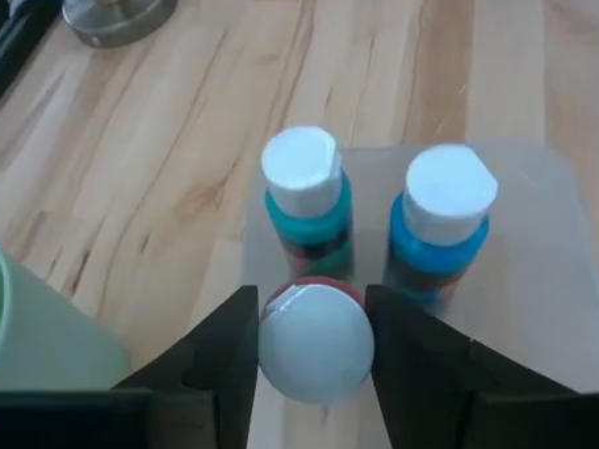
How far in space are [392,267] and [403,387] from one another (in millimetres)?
95

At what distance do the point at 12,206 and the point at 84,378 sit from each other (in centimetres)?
17.5

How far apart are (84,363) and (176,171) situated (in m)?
0.14

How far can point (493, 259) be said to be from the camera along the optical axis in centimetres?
22.3

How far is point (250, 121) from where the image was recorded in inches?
11.40

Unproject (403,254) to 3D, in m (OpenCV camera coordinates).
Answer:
(0.037, 0.010, 0.152)

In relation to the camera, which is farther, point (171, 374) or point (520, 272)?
point (520, 272)

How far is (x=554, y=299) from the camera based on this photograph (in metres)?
0.21

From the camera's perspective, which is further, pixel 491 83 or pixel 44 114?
pixel 44 114

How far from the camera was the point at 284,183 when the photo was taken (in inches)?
5.35

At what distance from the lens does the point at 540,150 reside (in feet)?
0.82

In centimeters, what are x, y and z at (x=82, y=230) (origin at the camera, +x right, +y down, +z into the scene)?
(-14.1, 0.4, 26.7)

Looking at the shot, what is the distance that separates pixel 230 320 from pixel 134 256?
0.635ft

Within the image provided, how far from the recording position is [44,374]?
0.14m

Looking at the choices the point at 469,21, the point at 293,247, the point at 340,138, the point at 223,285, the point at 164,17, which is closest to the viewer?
the point at 293,247

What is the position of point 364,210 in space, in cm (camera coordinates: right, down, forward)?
(3.7, -0.8, 24.6)

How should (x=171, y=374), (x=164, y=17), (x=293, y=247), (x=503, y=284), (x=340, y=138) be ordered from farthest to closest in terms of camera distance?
(x=164, y=17)
(x=340, y=138)
(x=503, y=284)
(x=293, y=247)
(x=171, y=374)

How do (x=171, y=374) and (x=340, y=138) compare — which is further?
(x=340, y=138)

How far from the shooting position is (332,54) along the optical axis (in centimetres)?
30.8

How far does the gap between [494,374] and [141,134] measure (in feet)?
0.94

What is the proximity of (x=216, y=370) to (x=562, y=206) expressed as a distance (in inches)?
9.07

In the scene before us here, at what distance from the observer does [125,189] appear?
278 millimetres

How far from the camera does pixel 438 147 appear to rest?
0.458 ft
